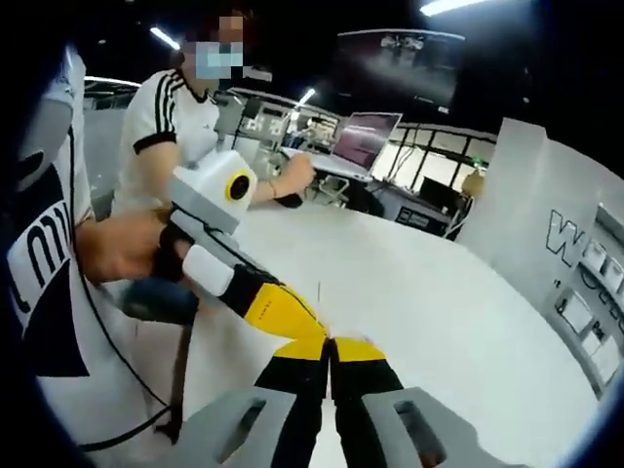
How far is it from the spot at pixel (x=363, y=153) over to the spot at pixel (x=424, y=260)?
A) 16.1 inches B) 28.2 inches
A) 16.1 inches
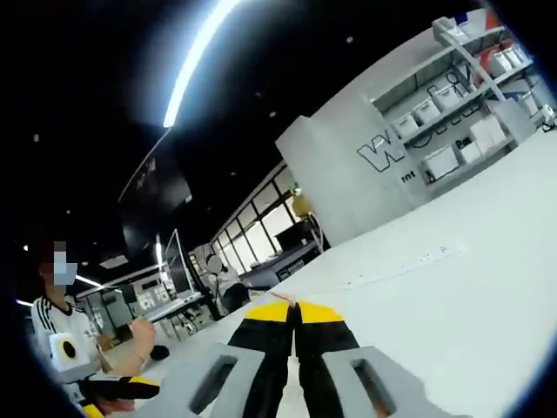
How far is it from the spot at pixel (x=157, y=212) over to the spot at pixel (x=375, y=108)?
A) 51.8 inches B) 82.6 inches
B) 82.6 inches
